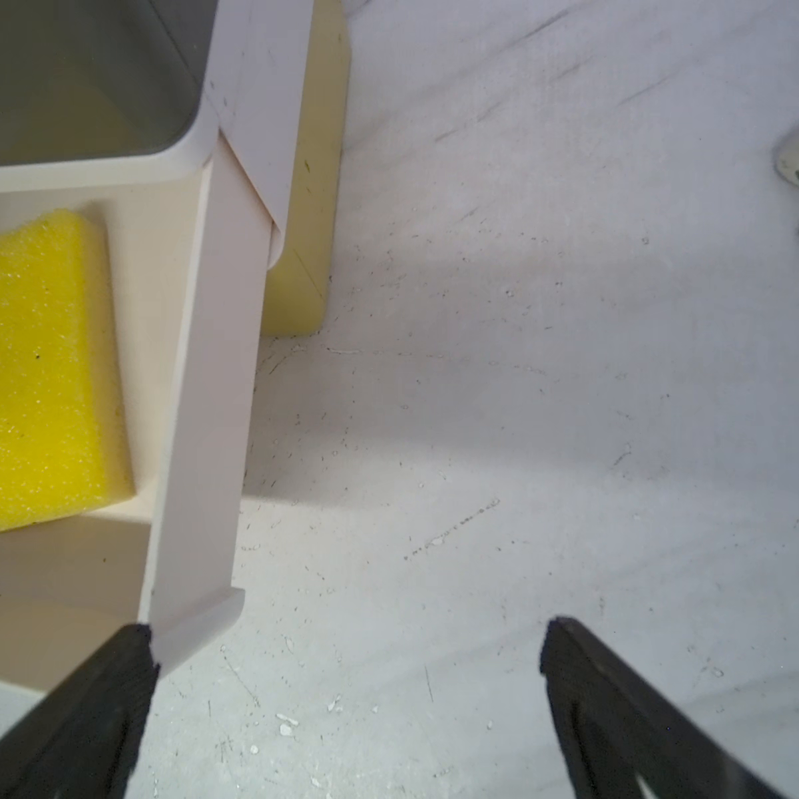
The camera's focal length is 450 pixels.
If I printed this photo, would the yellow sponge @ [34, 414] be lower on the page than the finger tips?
no
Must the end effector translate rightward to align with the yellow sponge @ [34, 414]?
no
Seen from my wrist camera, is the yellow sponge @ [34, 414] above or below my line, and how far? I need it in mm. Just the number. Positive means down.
-2
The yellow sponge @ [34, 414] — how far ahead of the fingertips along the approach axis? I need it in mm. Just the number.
89
